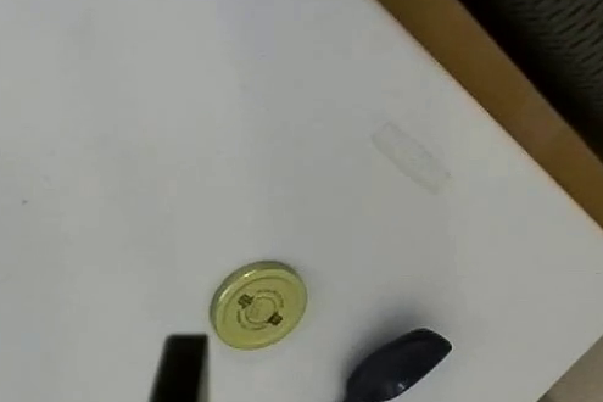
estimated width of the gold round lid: 6.6 cm
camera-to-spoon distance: 68.0 cm
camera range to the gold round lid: 59.5 cm
